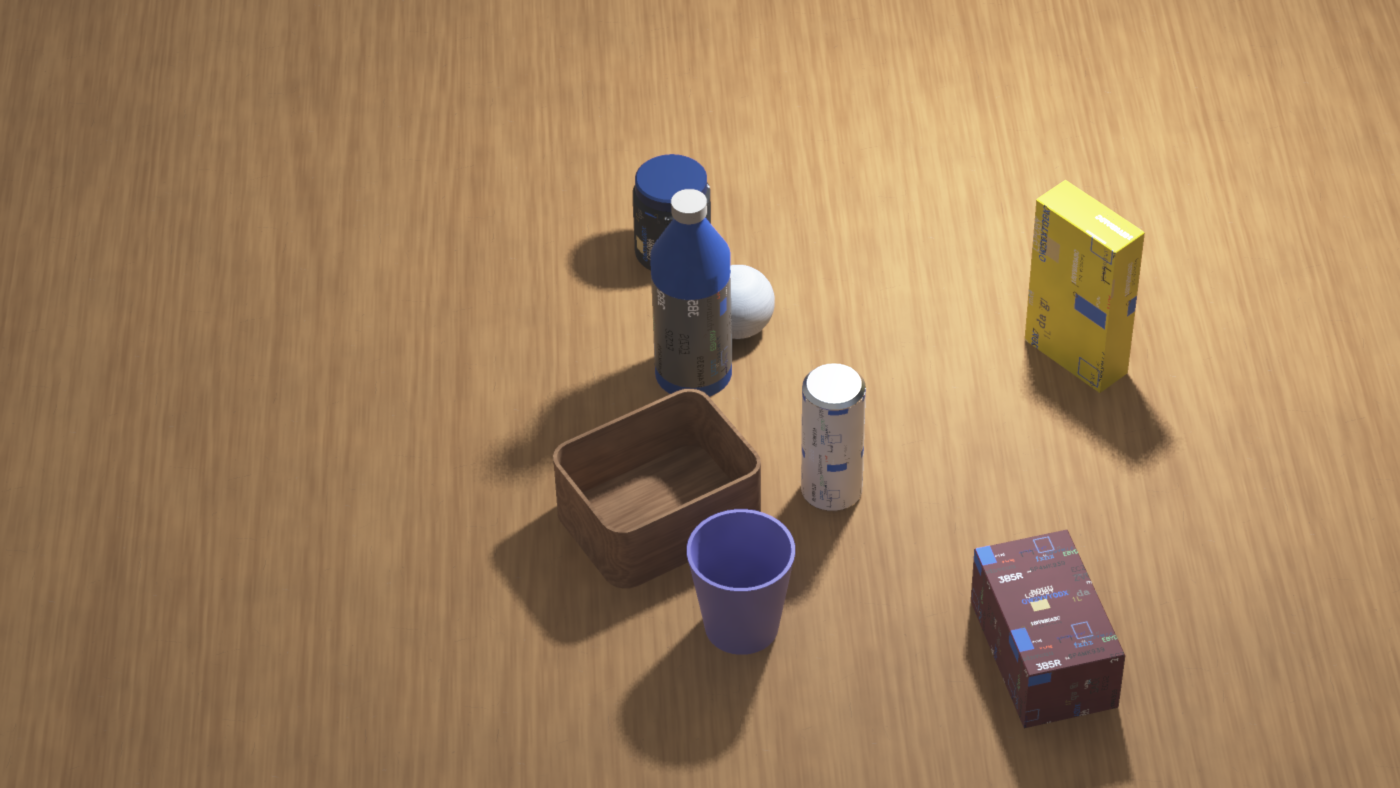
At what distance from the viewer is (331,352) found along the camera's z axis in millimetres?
2730

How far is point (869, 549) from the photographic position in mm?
2554

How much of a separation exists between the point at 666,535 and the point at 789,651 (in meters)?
0.142

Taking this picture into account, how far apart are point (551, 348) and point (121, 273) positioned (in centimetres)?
41.9

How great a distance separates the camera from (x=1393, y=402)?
266.3cm

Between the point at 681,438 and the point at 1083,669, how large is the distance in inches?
17.38

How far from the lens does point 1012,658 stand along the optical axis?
2.410 m

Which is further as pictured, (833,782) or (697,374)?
(697,374)

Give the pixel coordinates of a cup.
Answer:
(741, 577)

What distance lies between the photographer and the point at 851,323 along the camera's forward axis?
2.744m

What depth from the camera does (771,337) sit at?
8.968ft

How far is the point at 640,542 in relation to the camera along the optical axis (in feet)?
8.182

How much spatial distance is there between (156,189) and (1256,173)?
1054mm

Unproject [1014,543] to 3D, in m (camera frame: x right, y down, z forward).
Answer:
(0.258, 0.123, 2.466)

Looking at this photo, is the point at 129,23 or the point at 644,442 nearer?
the point at 644,442

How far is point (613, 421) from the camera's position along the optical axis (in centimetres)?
256.6

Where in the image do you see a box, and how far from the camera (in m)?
(1047, 628), 2.403 m

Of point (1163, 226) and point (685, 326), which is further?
point (1163, 226)

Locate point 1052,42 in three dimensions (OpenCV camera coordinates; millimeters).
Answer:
(353, -352, 3018)
